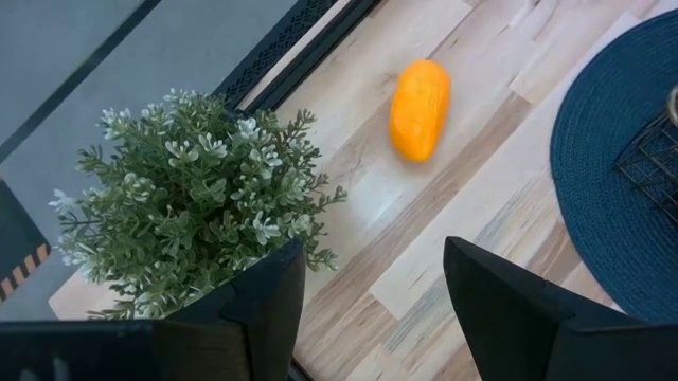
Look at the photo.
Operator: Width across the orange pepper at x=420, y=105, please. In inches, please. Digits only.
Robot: 2.2
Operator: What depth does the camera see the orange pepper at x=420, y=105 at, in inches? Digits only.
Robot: 13.5
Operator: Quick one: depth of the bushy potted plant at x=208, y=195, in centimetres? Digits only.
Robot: 19.9
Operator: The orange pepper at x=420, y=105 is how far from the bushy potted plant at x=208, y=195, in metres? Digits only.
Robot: 0.231
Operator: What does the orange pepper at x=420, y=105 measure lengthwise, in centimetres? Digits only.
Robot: 10.8
